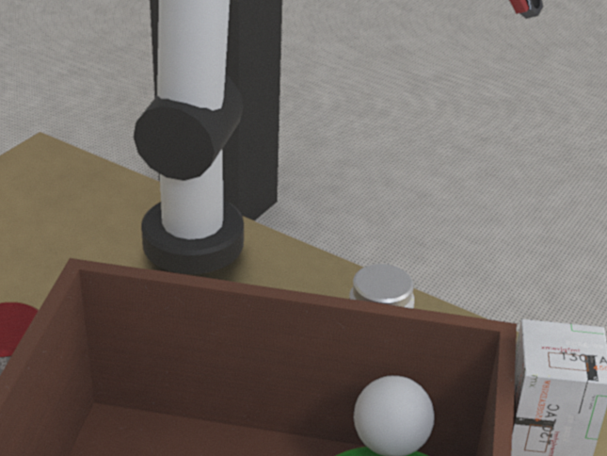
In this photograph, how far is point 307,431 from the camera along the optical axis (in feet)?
3.389

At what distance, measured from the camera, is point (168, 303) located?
97.0 centimetres

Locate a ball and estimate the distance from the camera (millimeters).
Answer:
(393, 416), 873 millimeters

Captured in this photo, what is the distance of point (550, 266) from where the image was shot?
258.8 centimetres

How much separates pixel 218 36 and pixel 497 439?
50.2cm

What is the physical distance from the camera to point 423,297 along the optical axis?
121.5cm

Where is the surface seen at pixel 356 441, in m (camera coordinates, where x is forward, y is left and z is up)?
(1.029, -0.050, -0.203)

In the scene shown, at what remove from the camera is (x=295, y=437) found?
1037mm

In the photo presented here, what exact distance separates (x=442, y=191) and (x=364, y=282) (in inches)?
72.06

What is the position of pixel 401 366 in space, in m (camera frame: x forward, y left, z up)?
(0.962, -0.087, -0.123)

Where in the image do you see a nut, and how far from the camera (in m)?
[532, 3], 0.984 m

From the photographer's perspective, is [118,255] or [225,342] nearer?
[225,342]

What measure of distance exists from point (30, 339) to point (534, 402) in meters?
0.411

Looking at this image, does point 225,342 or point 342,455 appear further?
point 225,342

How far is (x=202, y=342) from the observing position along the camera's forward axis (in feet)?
3.247

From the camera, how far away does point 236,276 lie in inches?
48.53

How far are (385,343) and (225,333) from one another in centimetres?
14.5

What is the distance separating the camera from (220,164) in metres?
1.199
